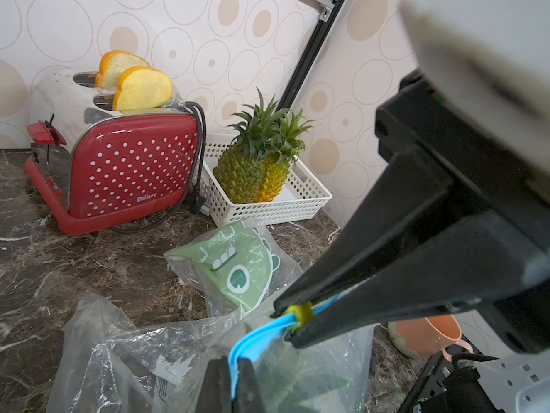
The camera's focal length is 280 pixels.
Prompt: What depth does the camera see the green-printed bag @ column 238, row 267 at? Roughly is fine. Tell me briefly.
Response: About 47 centimetres from the camera.

Prompt: What depth does the camera see pixel column 440, row 163 at? Roughly is fine. Tell me briefly.
Response: About 11 centimetres from the camera.

Prompt: What depth does the camera see the yellow slider @ column 301, row 311 at? Roughly is fine. Tell me briefly.
Response: About 12 centimetres from the camera.

